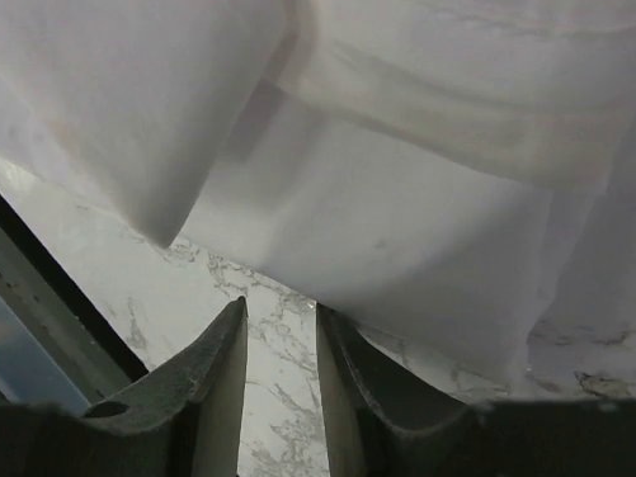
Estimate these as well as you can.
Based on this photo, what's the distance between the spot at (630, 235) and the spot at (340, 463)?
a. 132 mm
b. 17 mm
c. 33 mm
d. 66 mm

d

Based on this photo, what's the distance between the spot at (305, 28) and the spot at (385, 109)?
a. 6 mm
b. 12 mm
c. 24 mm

c

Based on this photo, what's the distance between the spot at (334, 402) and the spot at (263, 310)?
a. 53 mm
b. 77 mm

b

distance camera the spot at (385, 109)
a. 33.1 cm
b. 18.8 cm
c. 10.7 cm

c

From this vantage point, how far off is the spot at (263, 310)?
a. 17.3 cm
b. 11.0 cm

a

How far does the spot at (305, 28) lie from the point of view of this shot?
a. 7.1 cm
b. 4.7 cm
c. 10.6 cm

c

